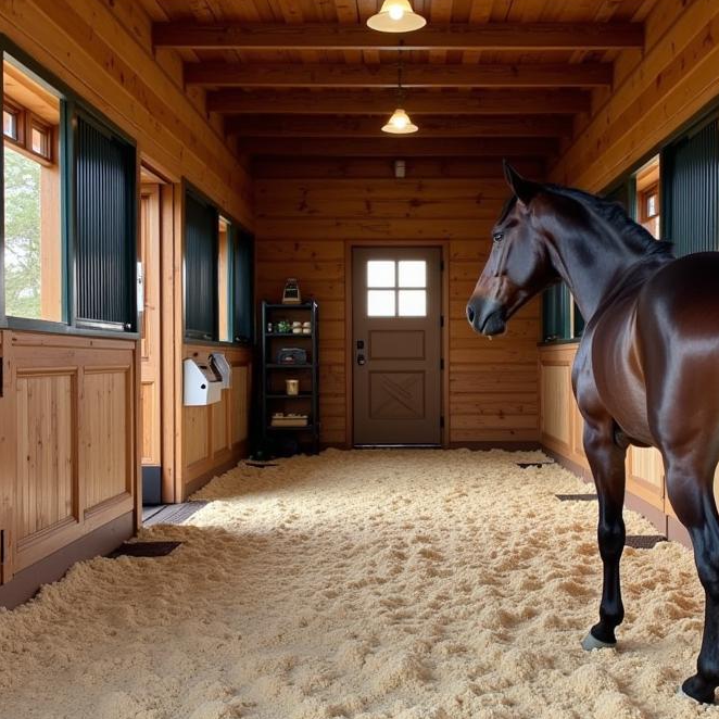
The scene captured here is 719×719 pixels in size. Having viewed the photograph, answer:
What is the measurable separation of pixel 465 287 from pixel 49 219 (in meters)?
5.18

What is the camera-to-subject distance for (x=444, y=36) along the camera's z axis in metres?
5.50

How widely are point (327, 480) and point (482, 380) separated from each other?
2.89 metres

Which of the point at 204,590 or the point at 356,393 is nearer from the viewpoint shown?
the point at 204,590

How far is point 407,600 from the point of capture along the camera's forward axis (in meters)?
3.13

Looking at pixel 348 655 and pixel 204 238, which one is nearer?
pixel 348 655

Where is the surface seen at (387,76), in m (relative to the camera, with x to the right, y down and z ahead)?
(0.20, -2.01, 6.34)

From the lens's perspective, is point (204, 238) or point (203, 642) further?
point (204, 238)

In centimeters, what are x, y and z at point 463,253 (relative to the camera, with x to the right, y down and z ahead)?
(105, -106, 888)

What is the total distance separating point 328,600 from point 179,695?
3.19 feet

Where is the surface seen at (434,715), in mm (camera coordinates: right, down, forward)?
(175, 823, 1974)

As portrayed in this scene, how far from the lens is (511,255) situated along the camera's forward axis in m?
3.08

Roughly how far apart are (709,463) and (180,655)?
62.0 inches

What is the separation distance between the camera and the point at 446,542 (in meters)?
4.14

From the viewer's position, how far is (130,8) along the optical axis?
492cm

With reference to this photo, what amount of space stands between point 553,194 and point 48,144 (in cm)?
292

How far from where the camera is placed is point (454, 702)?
211cm

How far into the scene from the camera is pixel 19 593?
3.15 metres

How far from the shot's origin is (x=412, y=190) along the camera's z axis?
29.1 feet

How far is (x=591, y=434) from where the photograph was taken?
9.15 ft

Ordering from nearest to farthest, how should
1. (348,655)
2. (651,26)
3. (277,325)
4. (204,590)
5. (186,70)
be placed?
(348,655), (204,590), (651,26), (186,70), (277,325)

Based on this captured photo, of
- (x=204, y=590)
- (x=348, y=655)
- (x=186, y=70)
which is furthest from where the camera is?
(x=186, y=70)

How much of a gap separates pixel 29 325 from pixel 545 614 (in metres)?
2.18
